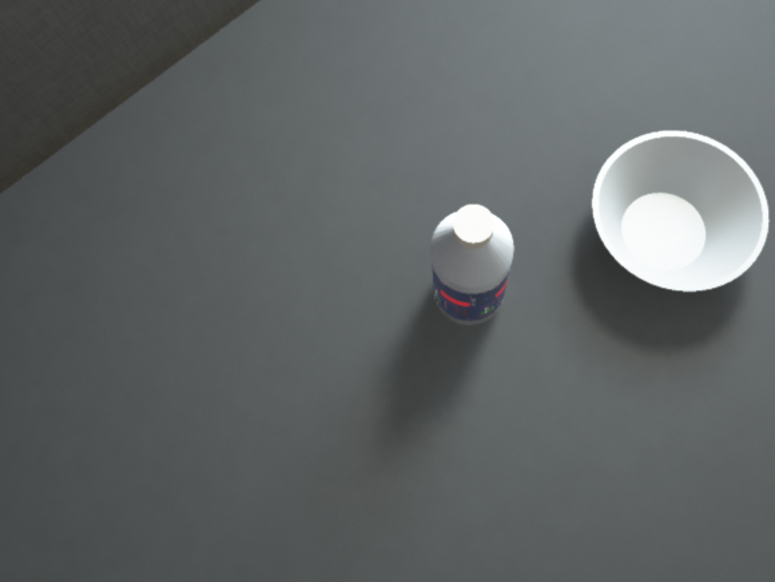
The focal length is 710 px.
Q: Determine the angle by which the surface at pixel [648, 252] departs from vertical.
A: 90°.
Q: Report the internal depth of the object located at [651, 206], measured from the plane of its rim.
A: 54 mm.
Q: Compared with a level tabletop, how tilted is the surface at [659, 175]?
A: 58°.
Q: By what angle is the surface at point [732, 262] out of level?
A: 58°.
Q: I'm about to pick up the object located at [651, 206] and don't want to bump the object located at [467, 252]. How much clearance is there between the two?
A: 87 mm.
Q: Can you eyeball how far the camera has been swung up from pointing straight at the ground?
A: 18°.
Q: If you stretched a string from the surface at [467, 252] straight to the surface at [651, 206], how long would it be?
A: 252 mm.
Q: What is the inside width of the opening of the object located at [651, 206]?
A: 146 mm.
